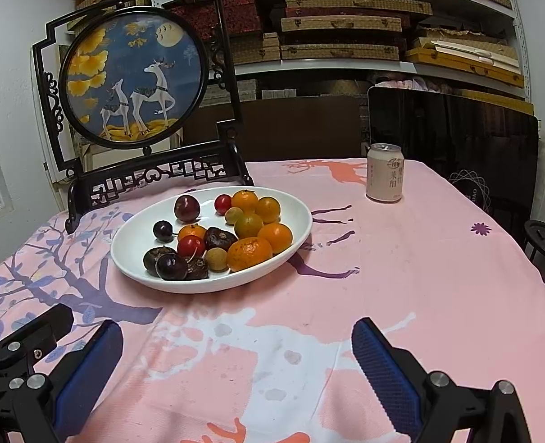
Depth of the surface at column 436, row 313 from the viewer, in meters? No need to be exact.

0.22 m

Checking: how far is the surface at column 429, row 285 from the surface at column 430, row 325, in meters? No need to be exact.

0.06 m

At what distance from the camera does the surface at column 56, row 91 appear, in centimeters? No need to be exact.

39 cm

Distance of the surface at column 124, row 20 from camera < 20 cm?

no

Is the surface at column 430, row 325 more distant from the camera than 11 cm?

yes

